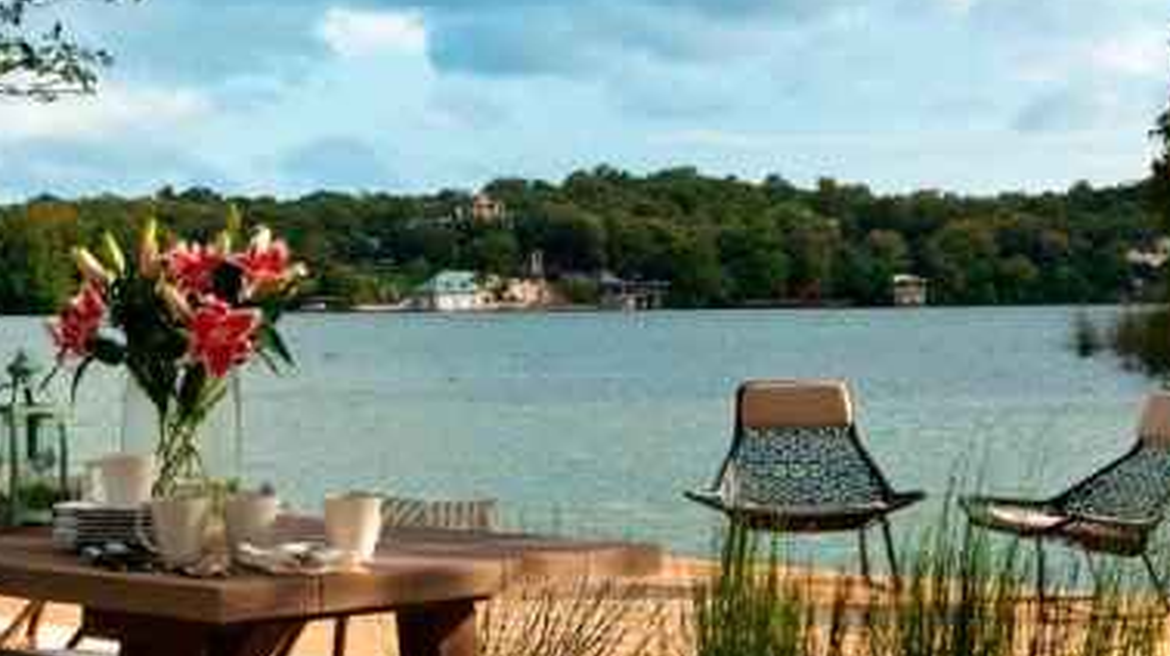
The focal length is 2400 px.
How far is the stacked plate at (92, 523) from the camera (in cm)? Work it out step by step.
Opposite edges: (52, 526), (142, 526)
Physical size ≈ 14.7 cm
Size in the image = 142 - 52 = 90 px
Depth = focal length · physical size / size in the image = 2400 · 14.7 / 90 = 392.0 cm
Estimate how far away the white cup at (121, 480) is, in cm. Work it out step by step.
Opposite edges: (85, 478), (156, 478)
Physical size ≈ 12.1 cm
Size in the image = 156 - 85 = 71 px
Depth = focal length · physical size / size in the image = 2400 · 12.1 / 71 = 409.0 cm
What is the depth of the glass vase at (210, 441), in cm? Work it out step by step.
Opposite edges: (119, 431), (243, 431)
Physical size ≈ 21.1 cm
Size in the image = 243 - 119 = 124 px
Depth = focal length · physical size / size in the image = 2400 · 21.1 / 124 = 408.4 cm
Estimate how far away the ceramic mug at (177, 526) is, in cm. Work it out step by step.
Opposite edges: (190, 492), (190, 571)
Physical size ≈ 12.3 cm
Size in the image = 571 - 492 = 79 px
Depth = focal length · physical size / size in the image = 2400 · 12.3 / 79 = 373.7 cm
